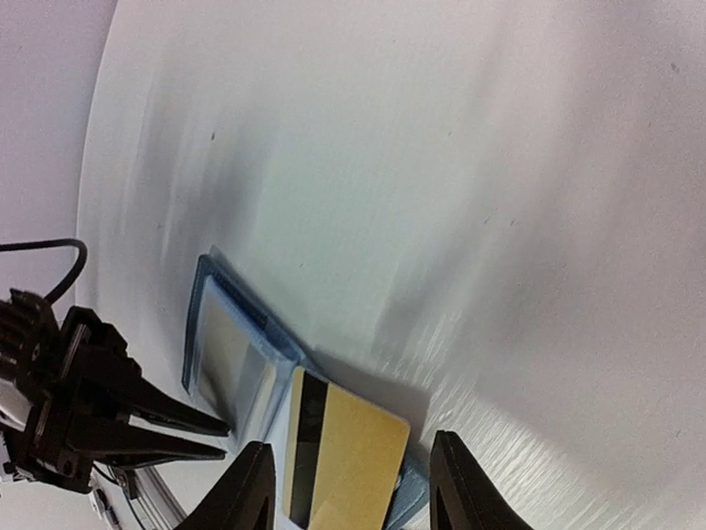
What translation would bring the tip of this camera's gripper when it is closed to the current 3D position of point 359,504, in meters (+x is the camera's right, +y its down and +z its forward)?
(0.006, 0.042, 0.036)

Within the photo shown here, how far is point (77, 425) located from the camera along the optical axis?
0.468ft

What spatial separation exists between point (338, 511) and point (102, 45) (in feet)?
1.759

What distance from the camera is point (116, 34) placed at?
32.2cm

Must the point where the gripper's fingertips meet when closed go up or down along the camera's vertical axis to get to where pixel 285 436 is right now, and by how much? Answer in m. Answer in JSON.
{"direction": "down", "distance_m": 0.024}

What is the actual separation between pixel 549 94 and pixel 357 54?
72mm

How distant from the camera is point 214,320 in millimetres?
180

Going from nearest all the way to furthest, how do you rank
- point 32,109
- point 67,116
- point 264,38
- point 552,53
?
point 552,53, point 264,38, point 32,109, point 67,116

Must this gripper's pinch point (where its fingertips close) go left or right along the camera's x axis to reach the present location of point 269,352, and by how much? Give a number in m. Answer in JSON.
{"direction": "left", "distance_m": 0.031}

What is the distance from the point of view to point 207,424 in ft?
0.583

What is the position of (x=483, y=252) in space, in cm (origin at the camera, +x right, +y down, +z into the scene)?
(4.1, -0.4, 10.7)

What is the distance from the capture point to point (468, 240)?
10.9 cm

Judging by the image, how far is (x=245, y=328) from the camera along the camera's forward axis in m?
0.163

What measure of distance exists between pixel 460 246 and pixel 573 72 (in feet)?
0.205

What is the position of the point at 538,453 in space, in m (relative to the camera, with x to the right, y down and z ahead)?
(0.060, 0.058, 0.098)

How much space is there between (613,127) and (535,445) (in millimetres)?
95

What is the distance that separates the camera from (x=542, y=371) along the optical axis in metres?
0.097

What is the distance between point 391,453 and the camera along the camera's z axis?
4.68 inches

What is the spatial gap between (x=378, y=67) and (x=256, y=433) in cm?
16.9

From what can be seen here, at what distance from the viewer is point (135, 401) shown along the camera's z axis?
6.48 inches

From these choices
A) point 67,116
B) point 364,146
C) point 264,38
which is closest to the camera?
point 364,146

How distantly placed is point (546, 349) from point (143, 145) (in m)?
0.290

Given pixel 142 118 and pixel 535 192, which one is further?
pixel 142 118

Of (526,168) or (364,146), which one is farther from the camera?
(364,146)

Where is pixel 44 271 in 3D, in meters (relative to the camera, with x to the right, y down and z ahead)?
(-0.440, 0.008, 0.436)

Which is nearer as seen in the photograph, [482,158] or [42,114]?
[482,158]

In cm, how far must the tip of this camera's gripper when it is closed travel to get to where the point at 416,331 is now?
4.9
